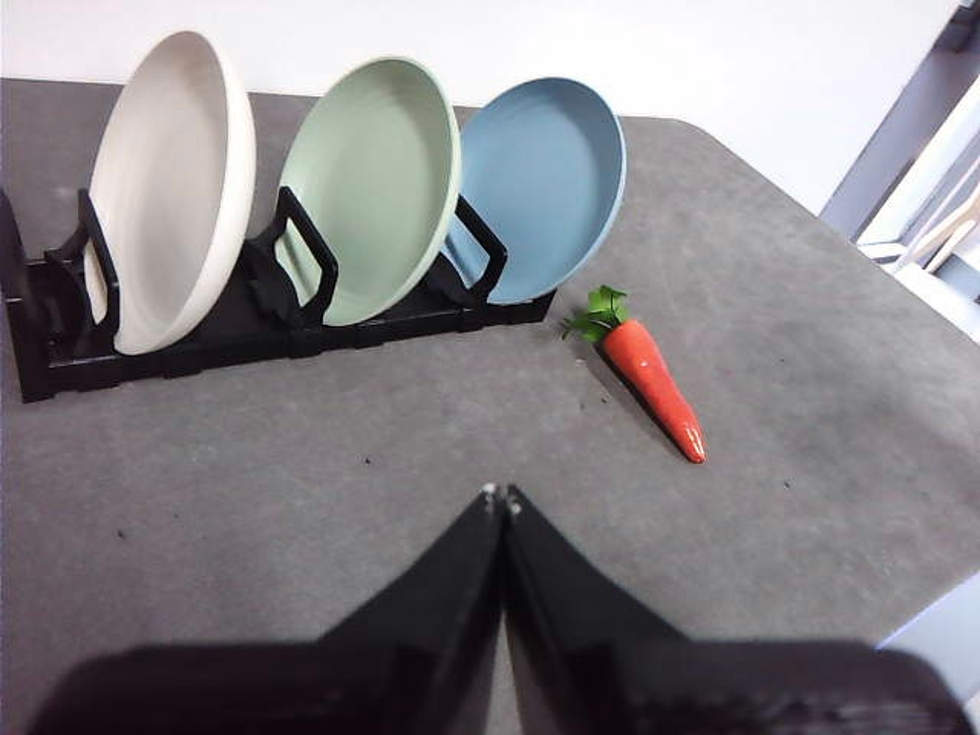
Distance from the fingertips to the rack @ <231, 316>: 17 inches.
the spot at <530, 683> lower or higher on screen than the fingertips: Lower.
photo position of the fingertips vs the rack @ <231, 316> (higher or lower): Lower.
